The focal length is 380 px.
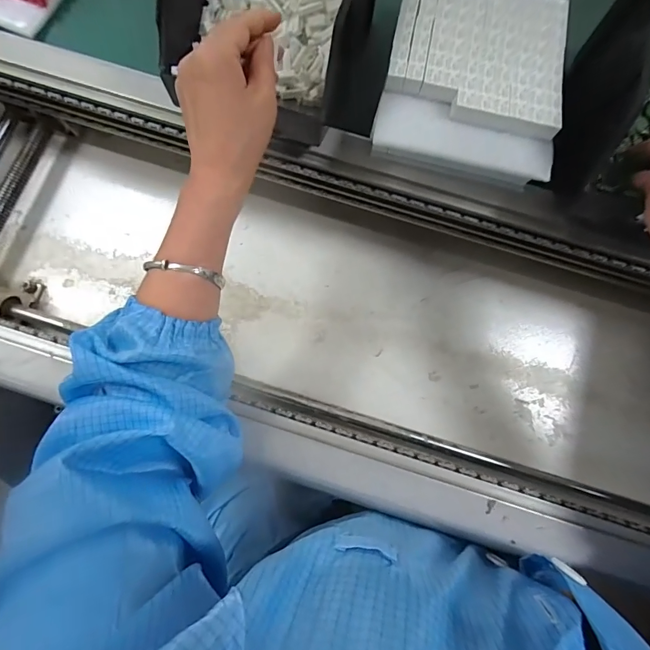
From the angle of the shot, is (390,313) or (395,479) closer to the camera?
(395,479)

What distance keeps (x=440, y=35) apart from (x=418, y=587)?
1.410 ft

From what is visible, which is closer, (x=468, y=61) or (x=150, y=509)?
(x=150, y=509)

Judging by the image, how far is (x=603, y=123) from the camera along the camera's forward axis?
0.320 metres

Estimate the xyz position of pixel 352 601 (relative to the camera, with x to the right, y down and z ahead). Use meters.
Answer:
(0.014, 0.142, 0.200)

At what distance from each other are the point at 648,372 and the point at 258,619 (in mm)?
510

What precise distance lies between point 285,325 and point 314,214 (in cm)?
15.6

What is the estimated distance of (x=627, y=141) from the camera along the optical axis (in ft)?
1.122

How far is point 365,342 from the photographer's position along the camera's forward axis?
1.508 feet

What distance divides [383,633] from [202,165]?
1.010ft

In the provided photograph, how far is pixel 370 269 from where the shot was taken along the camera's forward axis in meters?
0.475

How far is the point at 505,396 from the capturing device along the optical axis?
455 mm

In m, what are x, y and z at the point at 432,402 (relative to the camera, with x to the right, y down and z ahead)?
(0.125, 0.090, 0.448)

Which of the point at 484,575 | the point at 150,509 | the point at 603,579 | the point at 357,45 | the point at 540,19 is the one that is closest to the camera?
the point at 150,509

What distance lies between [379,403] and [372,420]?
0.120 ft

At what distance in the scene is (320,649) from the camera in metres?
0.180

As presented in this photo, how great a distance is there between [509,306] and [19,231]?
0.619 meters

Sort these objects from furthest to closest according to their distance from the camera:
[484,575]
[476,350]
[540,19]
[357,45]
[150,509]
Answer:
[476,350] → [357,45] → [540,19] → [484,575] → [150,509]

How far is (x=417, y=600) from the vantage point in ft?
0.685

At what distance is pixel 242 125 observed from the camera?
0.272 m

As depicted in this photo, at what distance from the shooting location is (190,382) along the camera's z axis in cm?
28.0

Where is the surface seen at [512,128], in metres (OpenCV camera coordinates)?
(0.163, -0.172, 0.327)

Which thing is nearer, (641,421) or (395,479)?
(395,479)
